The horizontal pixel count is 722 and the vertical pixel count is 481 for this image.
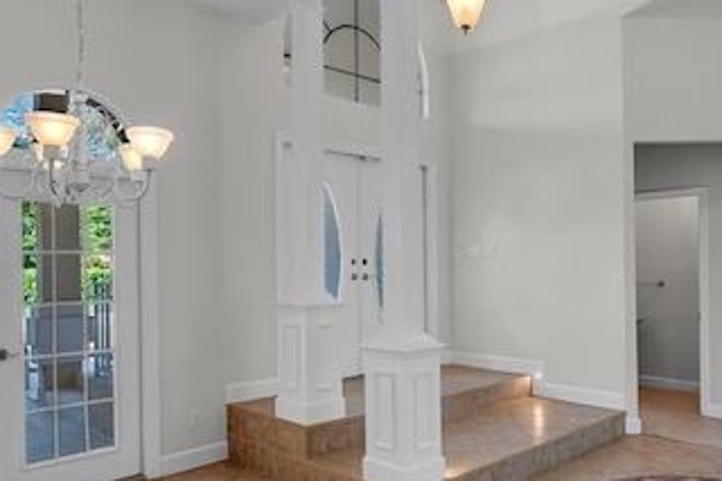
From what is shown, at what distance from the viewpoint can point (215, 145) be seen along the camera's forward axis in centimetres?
440

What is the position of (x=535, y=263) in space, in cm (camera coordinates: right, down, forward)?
(152, 21, 581)

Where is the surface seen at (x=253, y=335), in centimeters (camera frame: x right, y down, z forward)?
(-81, 71, 459)

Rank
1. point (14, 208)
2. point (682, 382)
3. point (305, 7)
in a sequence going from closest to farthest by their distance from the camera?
point (14, 208)
point (305, 7)
point (682, 382)

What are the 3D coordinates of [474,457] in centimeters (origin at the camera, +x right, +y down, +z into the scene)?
(69, 135, 396)

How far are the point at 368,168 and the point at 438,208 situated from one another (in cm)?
95

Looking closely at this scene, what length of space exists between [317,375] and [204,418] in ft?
3.02

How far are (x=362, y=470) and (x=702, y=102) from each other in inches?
160

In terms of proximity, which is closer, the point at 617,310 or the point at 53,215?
the point at 53,215

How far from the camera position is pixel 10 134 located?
220cm

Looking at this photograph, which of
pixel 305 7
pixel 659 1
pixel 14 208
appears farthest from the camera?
pixel 659 1

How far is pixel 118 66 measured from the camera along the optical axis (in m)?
3.91

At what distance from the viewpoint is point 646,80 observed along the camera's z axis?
5.38m

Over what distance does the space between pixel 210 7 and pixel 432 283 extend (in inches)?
125

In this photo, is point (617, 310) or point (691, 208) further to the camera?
point (691, 208)

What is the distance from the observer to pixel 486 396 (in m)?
5.20

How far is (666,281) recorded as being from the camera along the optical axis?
7.25 m

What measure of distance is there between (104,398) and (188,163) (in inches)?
64.4

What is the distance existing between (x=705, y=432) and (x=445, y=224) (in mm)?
2752

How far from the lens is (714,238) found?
235 inches

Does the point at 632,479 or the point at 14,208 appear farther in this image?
the point at 632,479

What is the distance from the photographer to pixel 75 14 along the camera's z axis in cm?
373

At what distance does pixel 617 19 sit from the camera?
17.6 feet
